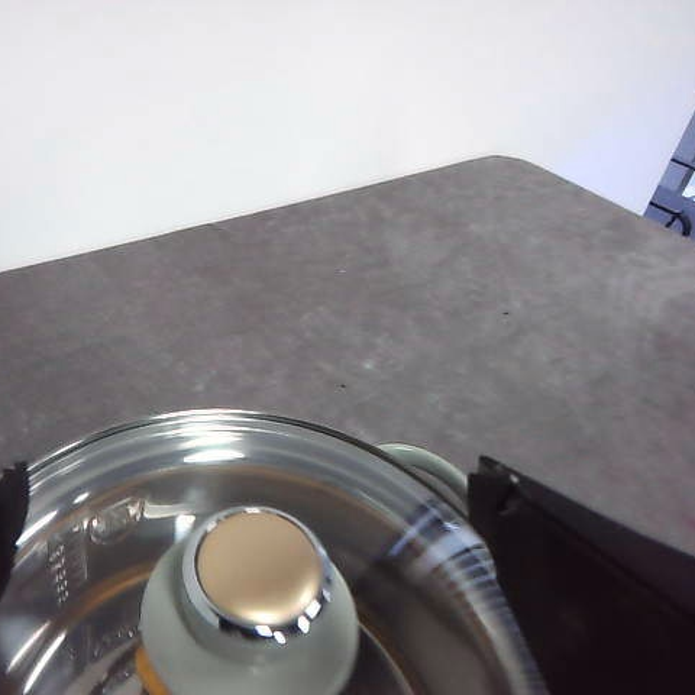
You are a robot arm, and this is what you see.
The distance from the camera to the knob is 20 cm.
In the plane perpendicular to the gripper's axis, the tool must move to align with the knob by 0 cm to the right and 6 cm down.
